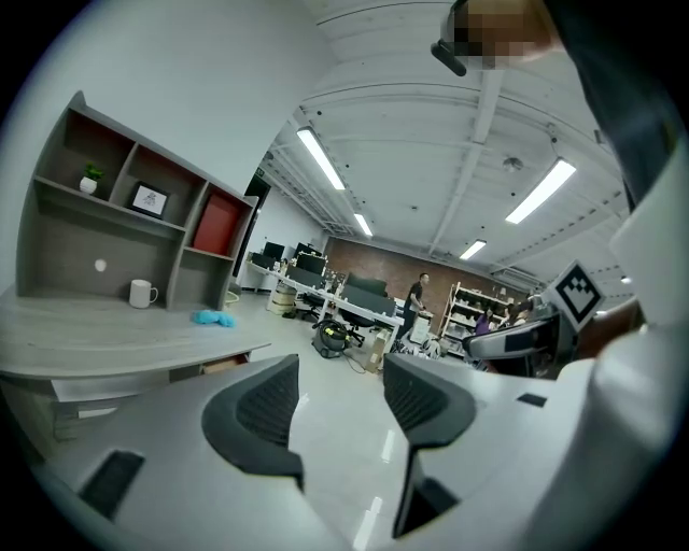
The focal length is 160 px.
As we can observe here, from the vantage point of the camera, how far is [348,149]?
2094 millimetres

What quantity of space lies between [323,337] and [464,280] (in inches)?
178.68

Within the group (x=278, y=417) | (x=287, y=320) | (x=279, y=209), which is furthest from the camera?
(x=279, y=209)

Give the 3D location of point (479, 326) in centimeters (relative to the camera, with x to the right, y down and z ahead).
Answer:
(325.7, 124.9, 309.4)

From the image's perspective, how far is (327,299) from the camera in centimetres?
257.6

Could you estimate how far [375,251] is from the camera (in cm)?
534.0

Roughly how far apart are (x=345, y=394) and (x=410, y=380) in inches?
70.01

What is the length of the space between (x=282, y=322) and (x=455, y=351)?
445.9cm

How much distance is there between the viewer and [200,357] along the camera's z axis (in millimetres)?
355

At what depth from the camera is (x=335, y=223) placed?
495.3 centimetres

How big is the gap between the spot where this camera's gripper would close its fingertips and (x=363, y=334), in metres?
3.794

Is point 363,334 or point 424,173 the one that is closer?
point 424,173

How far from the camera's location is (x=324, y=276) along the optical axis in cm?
281.5

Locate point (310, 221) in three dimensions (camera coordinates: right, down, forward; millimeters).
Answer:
(-1072, -1777, 5210)

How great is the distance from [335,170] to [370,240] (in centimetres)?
347.1

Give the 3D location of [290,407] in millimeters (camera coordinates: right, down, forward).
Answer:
(-31, 78, 76)

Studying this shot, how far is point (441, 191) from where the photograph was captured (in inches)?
86.98

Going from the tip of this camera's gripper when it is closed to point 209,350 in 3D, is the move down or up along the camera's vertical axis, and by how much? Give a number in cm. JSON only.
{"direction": "down", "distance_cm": 19.1}

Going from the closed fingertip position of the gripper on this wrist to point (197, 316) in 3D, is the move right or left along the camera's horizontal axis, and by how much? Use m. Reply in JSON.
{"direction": "left", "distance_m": 0.597}

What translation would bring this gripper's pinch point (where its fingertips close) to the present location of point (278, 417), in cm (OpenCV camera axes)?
(-4.1, 2.1, -4.5)

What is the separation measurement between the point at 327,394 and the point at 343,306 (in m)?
1.309

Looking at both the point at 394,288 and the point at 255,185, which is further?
the point at 394,288

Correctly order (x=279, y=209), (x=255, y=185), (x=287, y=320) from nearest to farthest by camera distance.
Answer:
(x=287, y=320) < (x=255, y=185) < (x=279, y=209)

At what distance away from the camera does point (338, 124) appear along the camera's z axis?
1662 mm

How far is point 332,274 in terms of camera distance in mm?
2838

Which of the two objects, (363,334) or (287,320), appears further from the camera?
(363,334)

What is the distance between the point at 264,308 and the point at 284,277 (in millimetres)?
850
